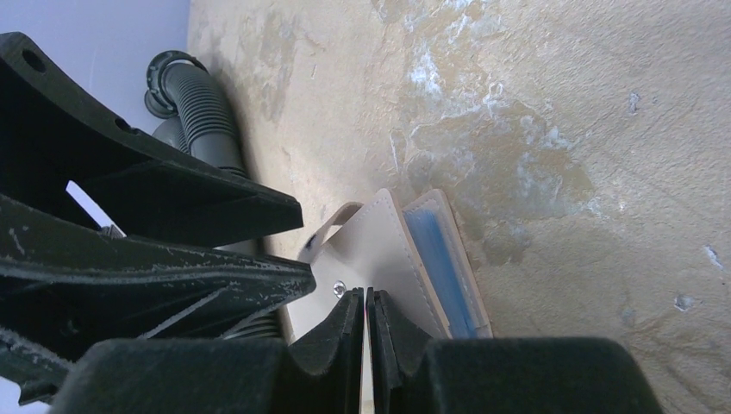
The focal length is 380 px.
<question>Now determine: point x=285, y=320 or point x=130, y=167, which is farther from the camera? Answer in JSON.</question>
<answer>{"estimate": "point x=285, y=320"}</answer>
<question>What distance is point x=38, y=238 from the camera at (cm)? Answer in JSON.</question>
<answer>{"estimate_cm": 9.5}</answer>
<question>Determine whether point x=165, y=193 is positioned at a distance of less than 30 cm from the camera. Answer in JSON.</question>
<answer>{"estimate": true}</answer>
